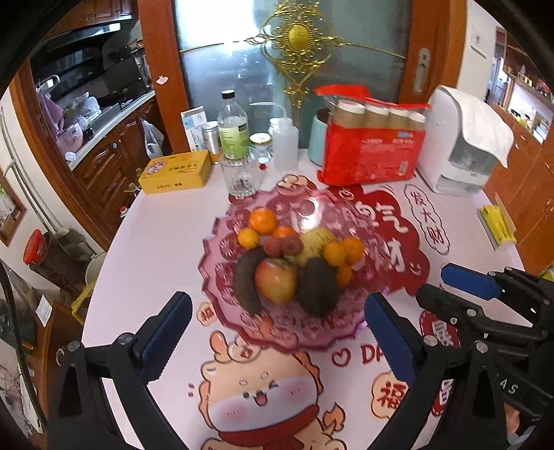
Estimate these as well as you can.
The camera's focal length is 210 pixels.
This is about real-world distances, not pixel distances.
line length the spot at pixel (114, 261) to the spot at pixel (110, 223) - 1.00 m
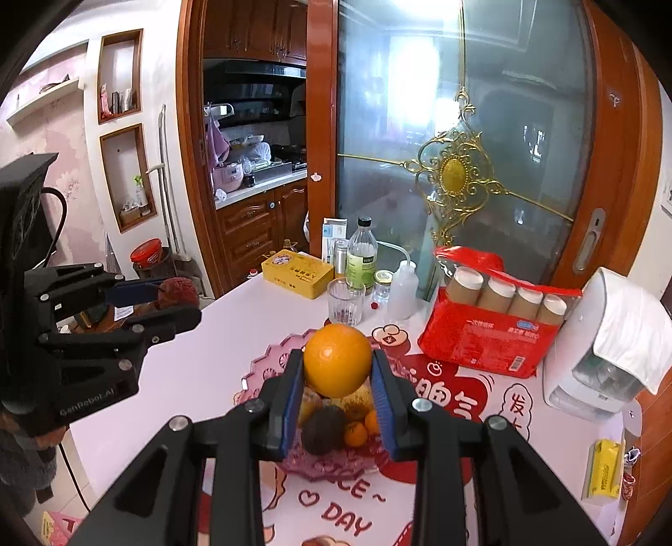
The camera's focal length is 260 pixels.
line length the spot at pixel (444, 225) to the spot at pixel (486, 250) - 0.12 m
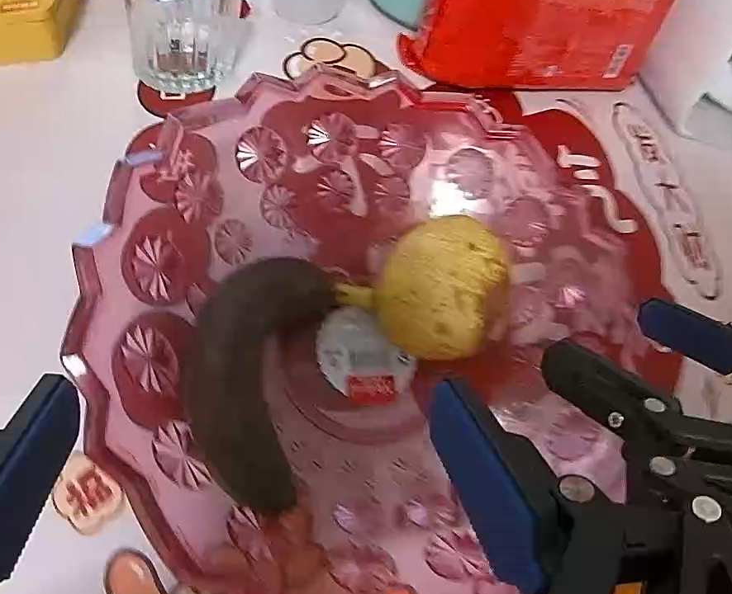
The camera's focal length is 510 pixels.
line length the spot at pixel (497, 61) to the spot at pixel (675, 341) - 0.27 m
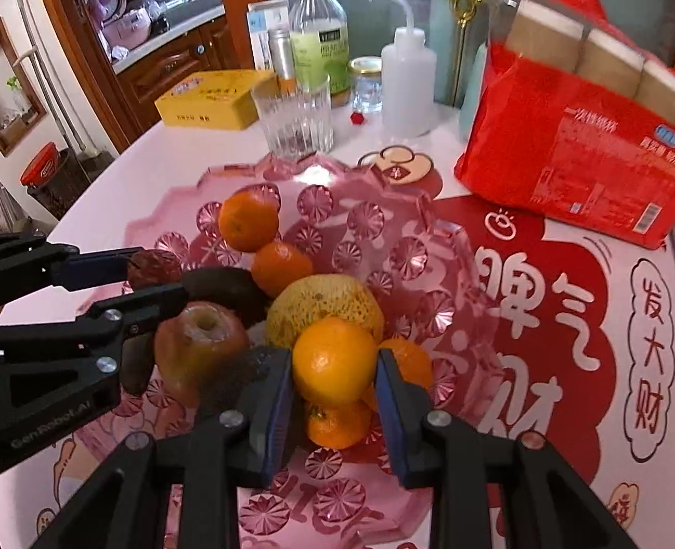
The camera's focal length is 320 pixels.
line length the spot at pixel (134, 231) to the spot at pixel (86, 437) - 0.16 m
